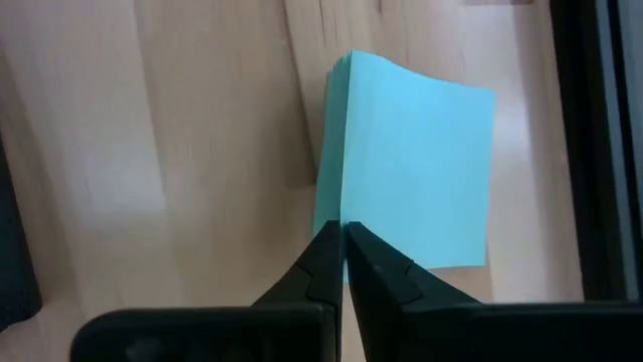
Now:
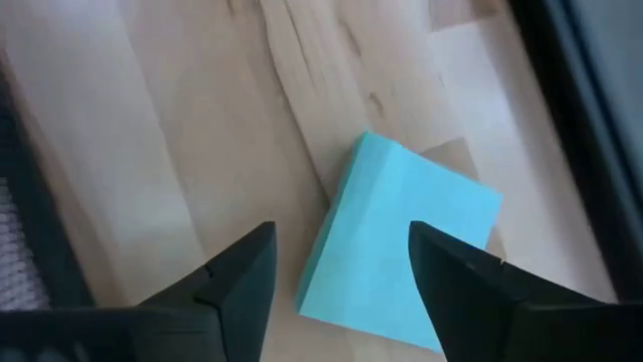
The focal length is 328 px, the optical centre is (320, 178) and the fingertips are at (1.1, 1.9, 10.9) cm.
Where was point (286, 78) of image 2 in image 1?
[295, 19]
